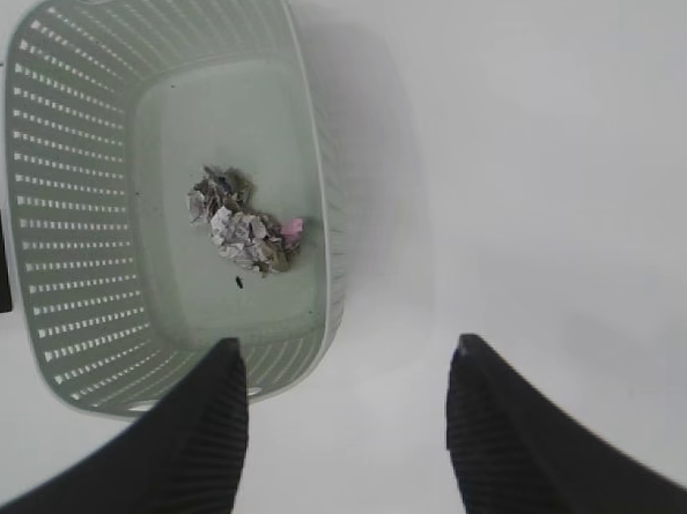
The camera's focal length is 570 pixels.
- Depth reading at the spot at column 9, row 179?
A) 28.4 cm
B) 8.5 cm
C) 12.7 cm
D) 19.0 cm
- A
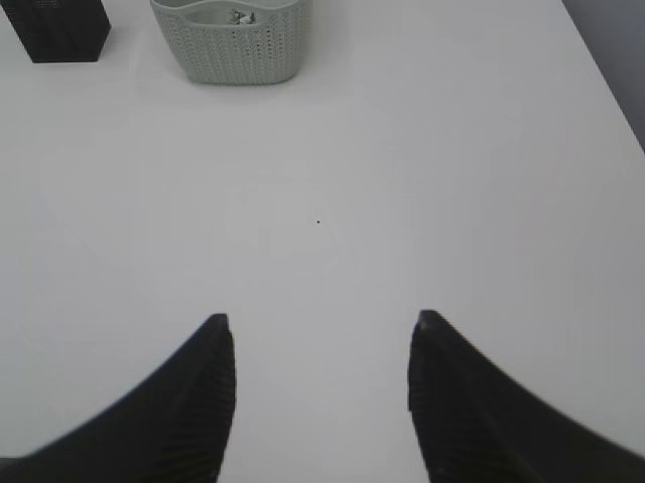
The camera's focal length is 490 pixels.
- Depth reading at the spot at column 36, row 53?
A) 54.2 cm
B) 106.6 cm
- A
